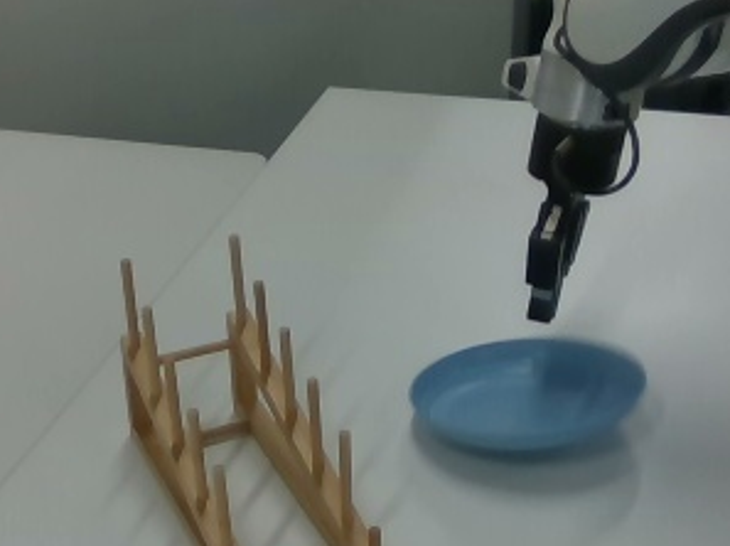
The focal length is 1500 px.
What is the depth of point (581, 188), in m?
1.245
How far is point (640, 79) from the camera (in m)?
1.078
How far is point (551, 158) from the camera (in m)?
1.242
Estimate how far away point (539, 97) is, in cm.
123.2
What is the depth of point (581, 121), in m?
1.213
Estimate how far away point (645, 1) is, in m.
1.045
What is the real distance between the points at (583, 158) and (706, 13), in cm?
21.6
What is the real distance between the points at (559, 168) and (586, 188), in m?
0.028
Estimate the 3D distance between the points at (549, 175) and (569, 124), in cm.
4.4
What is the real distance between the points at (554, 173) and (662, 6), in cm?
22.0
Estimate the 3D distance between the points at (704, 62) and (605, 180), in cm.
15.7
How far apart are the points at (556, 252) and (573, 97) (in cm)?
12.5
